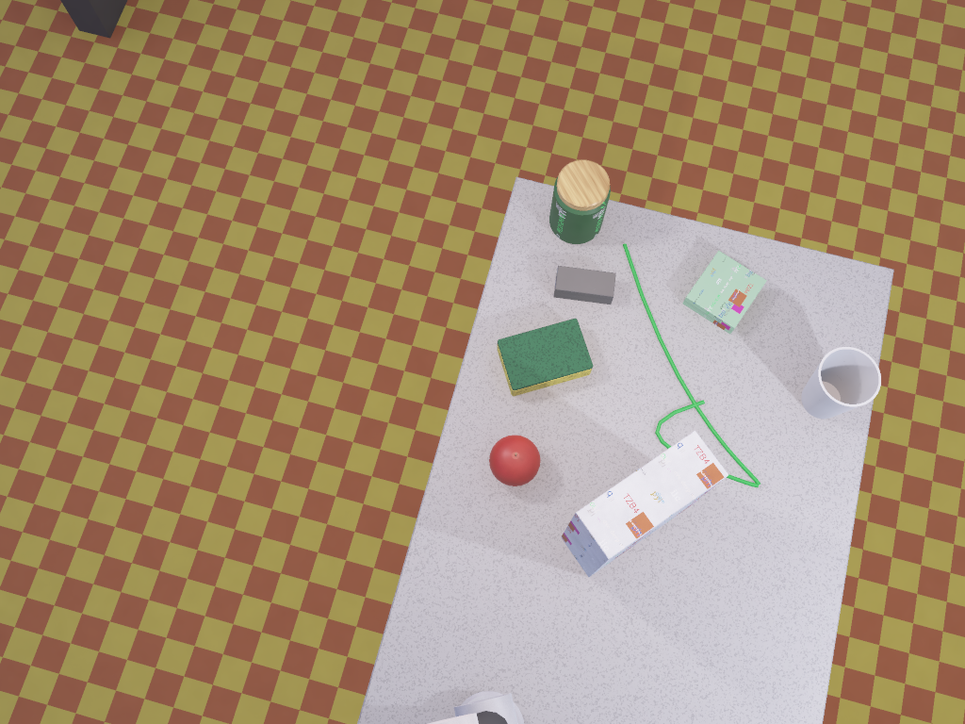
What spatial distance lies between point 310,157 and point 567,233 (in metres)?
1.005

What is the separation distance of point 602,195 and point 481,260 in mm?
845

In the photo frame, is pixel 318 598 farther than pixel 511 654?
Yes

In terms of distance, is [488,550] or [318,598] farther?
[318,598]

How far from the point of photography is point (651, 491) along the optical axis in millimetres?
1099

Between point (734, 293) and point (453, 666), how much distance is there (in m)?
0.618

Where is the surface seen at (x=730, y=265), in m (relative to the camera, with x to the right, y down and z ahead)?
(0.343, -0.133, 1.373)

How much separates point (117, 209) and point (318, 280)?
47.6cm

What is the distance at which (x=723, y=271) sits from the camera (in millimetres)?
1370

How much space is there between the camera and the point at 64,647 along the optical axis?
1.887m

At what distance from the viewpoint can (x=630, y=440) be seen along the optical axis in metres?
1.325

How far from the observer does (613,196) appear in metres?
2.180

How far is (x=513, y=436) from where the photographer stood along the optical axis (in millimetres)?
1275

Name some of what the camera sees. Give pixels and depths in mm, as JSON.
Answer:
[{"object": "cup", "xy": [842, 382], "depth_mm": 1323}, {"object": "sponge", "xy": [544, 356], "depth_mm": 1323}]

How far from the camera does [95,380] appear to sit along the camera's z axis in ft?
6.716

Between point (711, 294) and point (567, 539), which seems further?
point (711, 294)

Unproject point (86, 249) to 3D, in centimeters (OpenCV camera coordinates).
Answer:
(-85.0, -24.2, 213.5)

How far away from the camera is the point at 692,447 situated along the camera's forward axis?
43.88 inches
